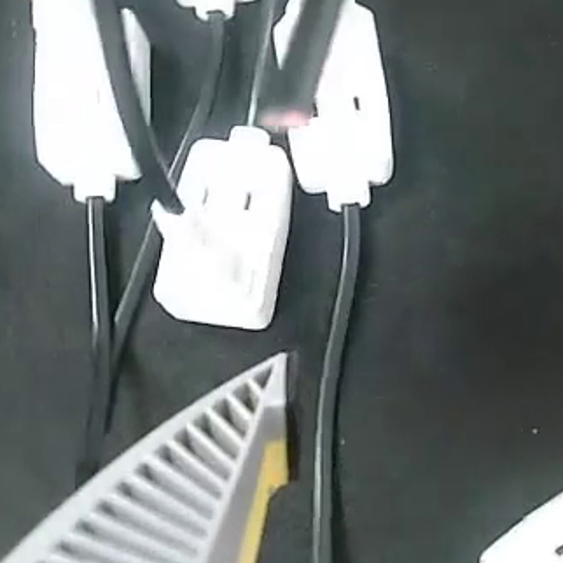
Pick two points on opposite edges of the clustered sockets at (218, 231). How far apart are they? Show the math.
Physical span ~ 5.6 cm
Opposite edges: (207, 324), (231, 132)
Apparent span = sqrt((231 - 207)**2 + (324 - 132)**2) = 193 px
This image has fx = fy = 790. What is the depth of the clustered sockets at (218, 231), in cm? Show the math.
Distance from the camera = focal length * physical span / apparent span = 790 * 5.6 / 193 = 22.9 cm
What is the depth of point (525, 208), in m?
0.227
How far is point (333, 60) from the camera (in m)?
0.226
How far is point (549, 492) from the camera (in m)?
0.204
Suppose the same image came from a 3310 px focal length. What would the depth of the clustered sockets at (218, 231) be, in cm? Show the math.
Distance from the camera = focal length * physical span / apparent span = 3310 * 5.6 / 193 = 96.0 cm
